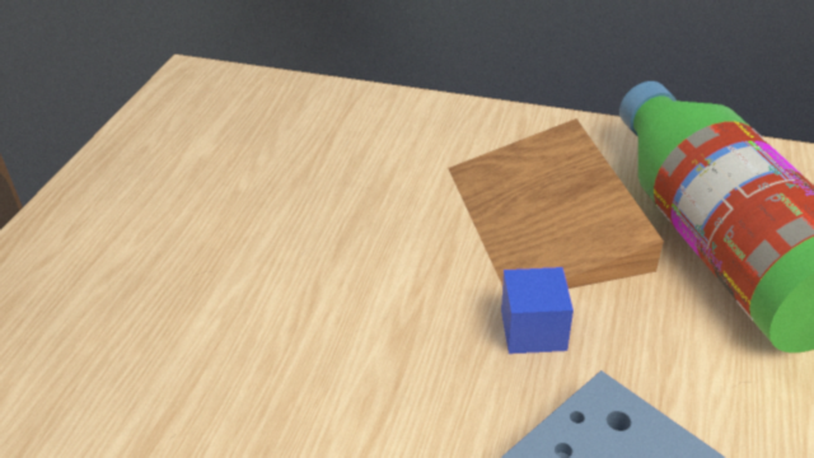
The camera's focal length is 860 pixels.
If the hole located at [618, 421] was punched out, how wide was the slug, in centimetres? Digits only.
1.0
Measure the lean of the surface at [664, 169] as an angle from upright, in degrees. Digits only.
20
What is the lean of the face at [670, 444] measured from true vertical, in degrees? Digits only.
90
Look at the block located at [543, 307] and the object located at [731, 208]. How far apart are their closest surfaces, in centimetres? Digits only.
7.0
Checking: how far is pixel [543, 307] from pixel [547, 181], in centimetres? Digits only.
11.3
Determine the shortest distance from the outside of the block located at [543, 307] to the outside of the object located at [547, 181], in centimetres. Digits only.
0.7
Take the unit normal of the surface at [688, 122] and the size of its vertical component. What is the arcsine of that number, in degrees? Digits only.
67
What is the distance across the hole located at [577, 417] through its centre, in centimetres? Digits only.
0.6
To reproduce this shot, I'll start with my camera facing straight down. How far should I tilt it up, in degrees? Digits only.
49
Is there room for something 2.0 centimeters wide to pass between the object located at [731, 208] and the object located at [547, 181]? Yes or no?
No
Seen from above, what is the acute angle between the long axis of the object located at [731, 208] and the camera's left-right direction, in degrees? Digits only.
73
